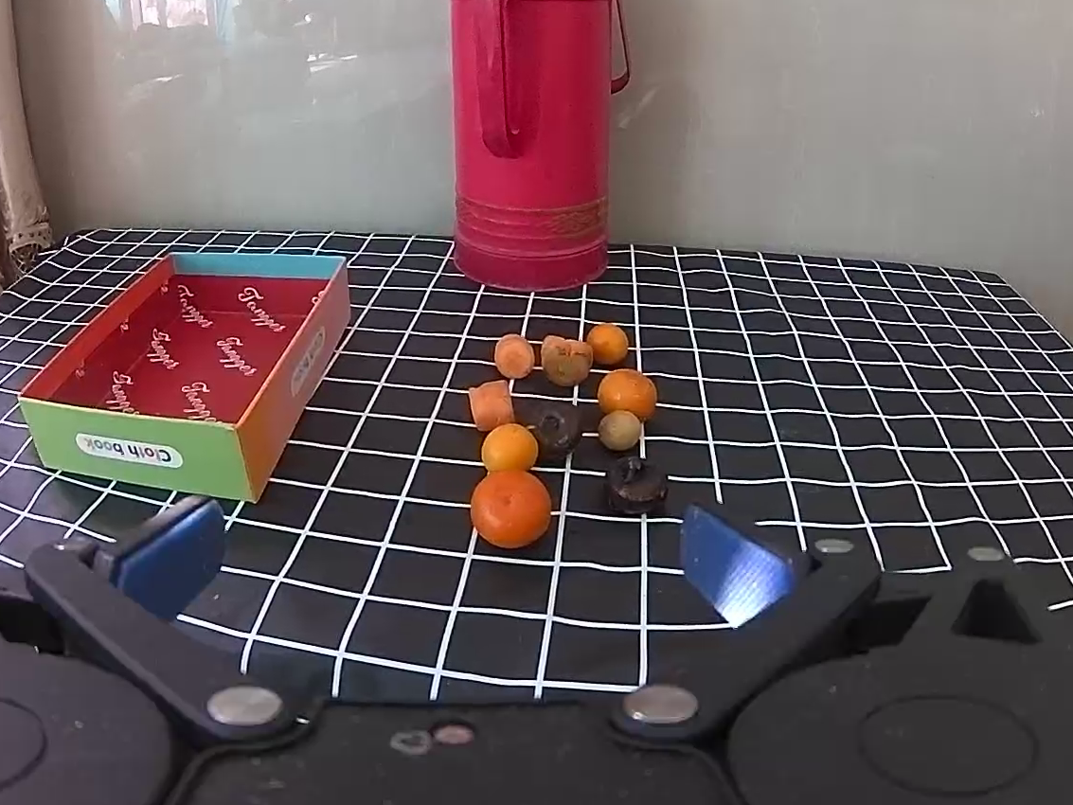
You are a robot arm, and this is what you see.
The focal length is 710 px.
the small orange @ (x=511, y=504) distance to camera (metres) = 0.353
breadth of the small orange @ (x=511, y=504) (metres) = 0.041
